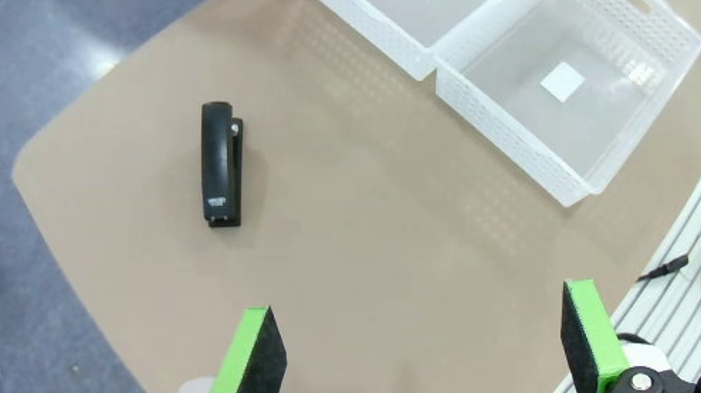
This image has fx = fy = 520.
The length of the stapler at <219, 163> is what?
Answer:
About 11.9 centimetres.
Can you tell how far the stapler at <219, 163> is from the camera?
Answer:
About 47.0 centimetres.
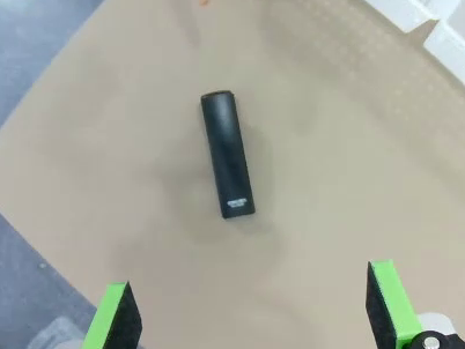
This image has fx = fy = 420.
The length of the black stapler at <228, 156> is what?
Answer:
About 11.1 centimetres.
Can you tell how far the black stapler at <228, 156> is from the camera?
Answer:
About 35.8 centimetres.
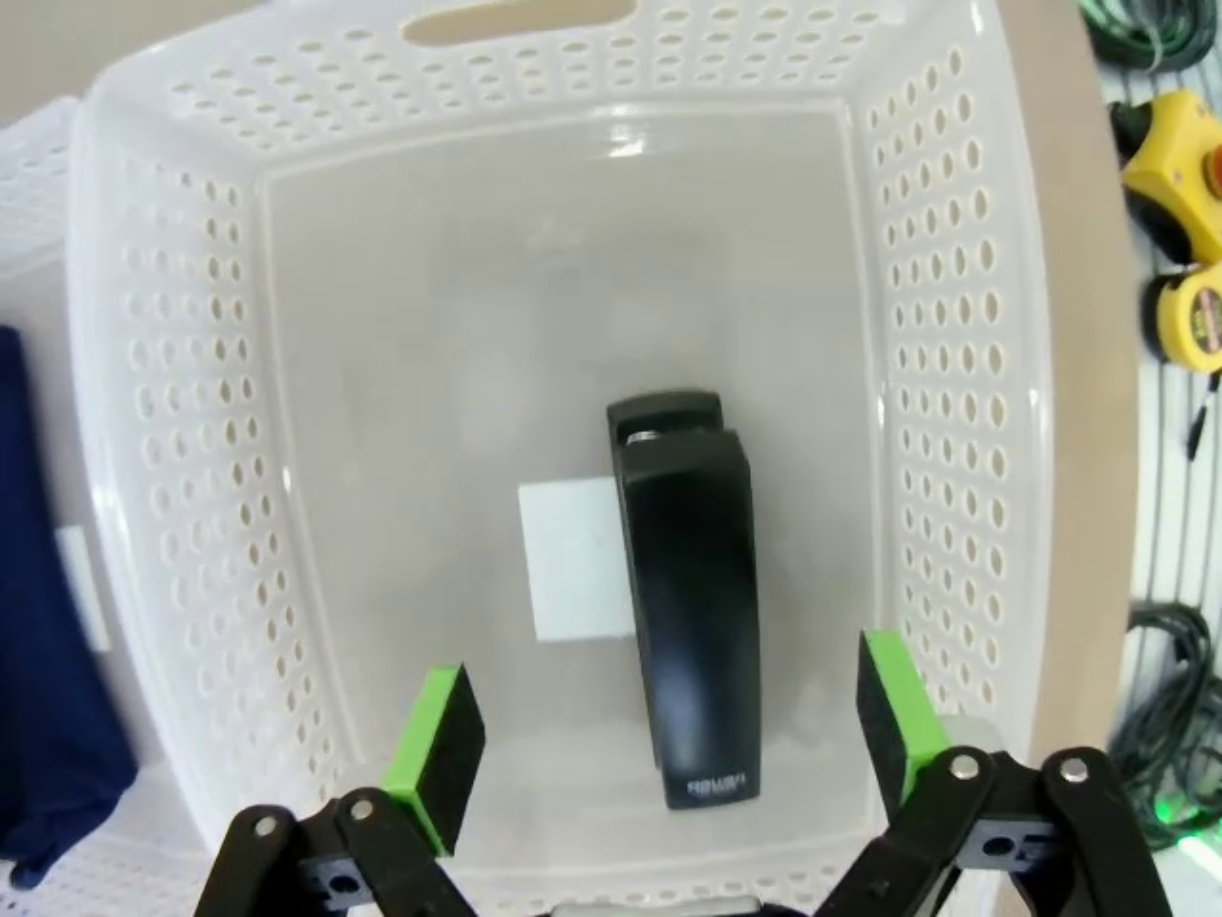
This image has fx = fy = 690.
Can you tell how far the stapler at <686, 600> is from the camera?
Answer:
About 15.4 centimetres.
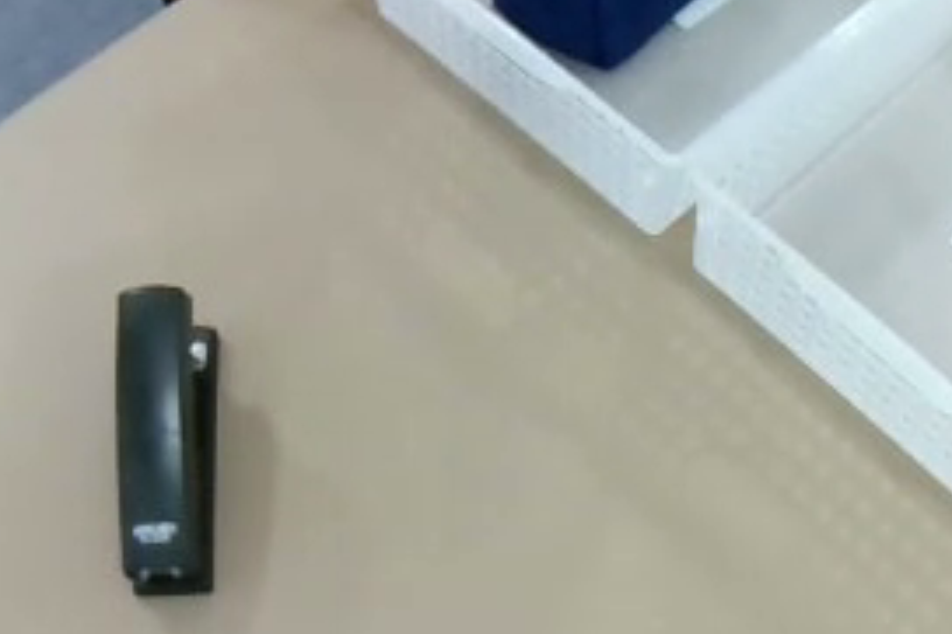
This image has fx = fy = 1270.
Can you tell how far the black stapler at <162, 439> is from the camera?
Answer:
About 47.1 centimetres.
